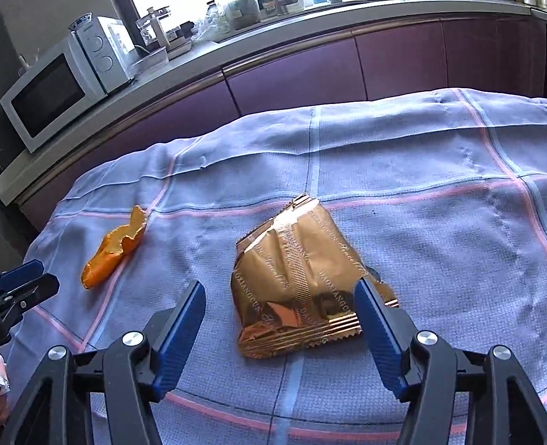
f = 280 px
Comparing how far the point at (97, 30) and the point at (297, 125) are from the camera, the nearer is the point at (297, 125).
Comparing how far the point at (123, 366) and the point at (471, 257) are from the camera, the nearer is the point at (123, 366).
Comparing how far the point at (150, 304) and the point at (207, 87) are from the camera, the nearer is the point at (150, 304).
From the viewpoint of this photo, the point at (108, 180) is 0.356 m away.
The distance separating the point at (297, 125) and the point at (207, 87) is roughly 0.399 m.
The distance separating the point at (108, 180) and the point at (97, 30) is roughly 0.576 m.
